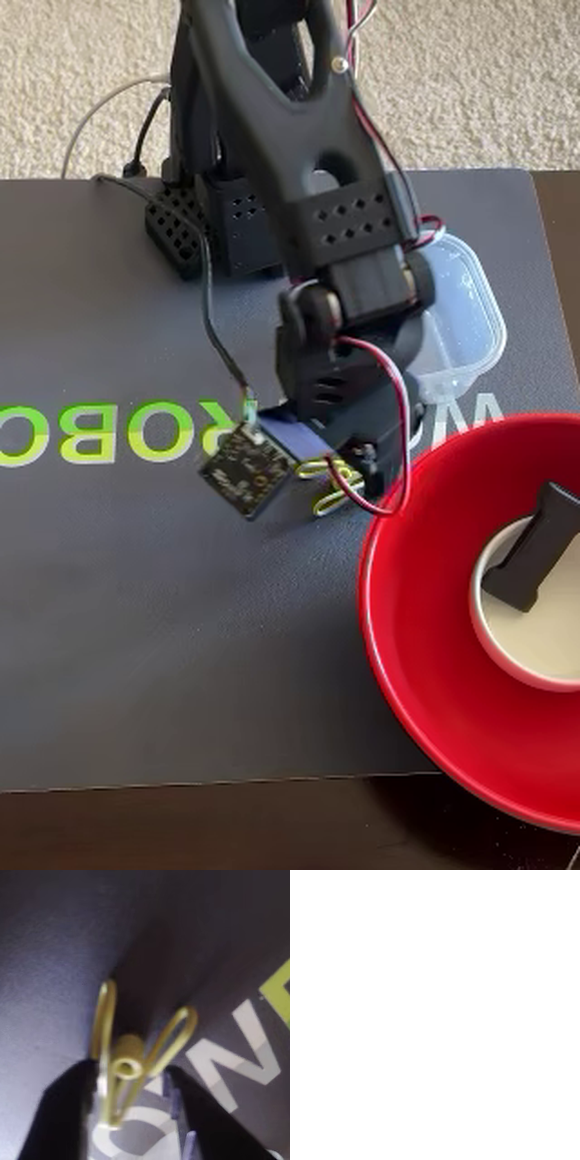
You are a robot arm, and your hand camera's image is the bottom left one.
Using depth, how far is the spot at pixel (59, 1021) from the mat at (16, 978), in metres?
0.024 metres

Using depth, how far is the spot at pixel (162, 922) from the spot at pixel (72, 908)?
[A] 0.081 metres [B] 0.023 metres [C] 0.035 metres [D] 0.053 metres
[C] 0.035 metres

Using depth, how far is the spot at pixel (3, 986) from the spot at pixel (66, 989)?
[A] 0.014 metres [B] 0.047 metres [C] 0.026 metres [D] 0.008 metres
[C] 0.026 metres

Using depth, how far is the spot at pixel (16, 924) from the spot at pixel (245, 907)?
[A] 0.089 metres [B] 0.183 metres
[A] 0.089 metres

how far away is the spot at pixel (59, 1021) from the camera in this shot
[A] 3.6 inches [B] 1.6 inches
[A] 3.6 inches

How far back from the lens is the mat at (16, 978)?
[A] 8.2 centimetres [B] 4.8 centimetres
[A] 8.2 centimetres

